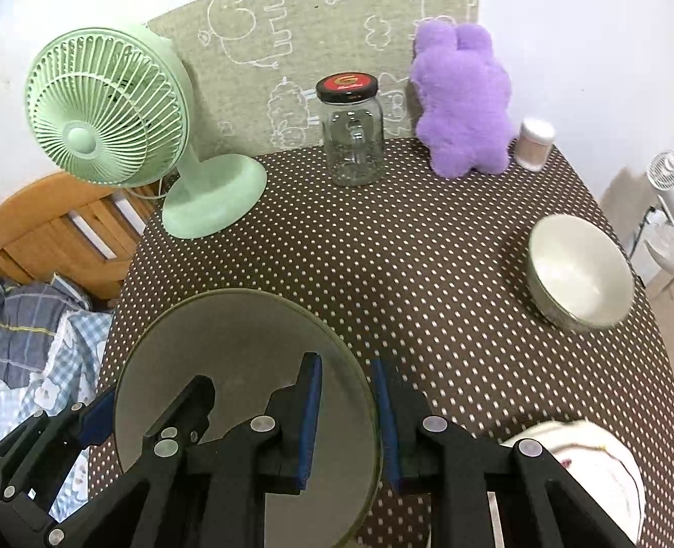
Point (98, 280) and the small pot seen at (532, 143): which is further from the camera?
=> point (98, 280)
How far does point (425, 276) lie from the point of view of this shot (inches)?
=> approximately 12.6 in
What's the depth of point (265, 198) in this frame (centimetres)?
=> approximately 42.4 cm
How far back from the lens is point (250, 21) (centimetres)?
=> approximately 30.9 cm
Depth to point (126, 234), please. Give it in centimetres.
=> approximately 58.0 cm
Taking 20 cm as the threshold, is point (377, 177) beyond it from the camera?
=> yes
